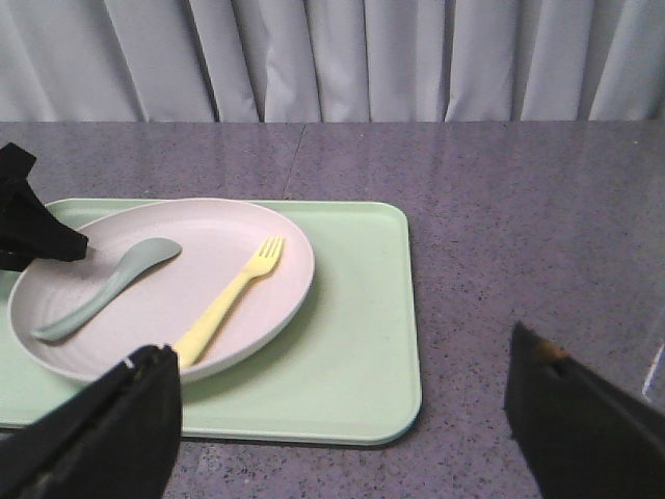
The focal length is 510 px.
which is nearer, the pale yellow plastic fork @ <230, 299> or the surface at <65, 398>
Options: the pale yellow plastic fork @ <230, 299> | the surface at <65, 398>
the surface at <65, 398>
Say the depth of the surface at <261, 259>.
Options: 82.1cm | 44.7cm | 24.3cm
44.7cm
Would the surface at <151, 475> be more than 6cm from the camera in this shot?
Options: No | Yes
Yes
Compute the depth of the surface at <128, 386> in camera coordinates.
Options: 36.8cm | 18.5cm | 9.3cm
9.3cm
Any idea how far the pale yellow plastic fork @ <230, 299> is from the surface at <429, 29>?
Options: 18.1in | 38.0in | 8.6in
18.1in
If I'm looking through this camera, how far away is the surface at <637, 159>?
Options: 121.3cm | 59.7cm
59.7cm
